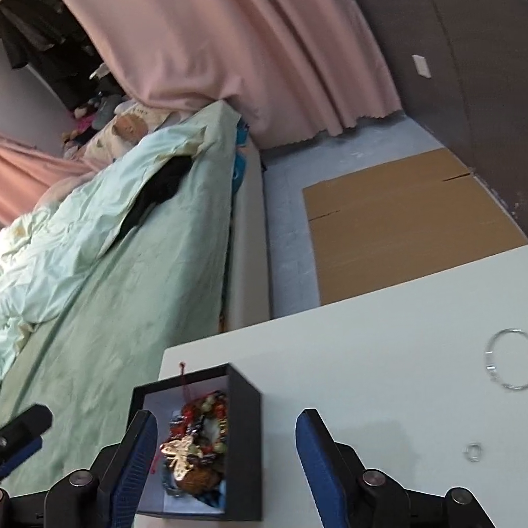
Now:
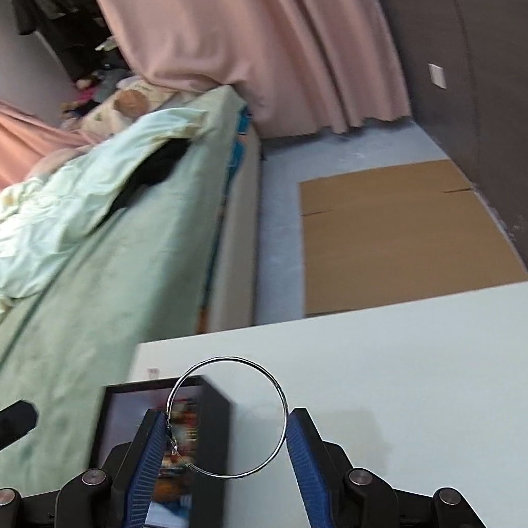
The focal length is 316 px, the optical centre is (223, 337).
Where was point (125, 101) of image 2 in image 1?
[123, 126]
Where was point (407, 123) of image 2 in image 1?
[399, 117]
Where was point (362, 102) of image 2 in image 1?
[353, 102]
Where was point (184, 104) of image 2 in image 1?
[182, 122]
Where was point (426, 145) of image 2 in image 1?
[421, 136]
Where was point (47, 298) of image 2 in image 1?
[67, 320]
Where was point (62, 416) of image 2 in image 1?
[92, 428]
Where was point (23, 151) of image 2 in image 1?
[28, 182]
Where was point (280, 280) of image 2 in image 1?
[294, 285]
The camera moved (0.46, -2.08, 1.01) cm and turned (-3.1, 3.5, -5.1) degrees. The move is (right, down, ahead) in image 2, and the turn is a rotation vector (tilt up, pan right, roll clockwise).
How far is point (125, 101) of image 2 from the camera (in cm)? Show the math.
Match in image 1: (123, 126)
Lens distortion: too large to triangulate
Estimated depth ≈ 126.0 cm
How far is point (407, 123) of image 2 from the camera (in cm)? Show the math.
Match in image 1: (399, 117)
Lens distortion: too large to triangulate
Estimated depth ≈ 110.6 cm
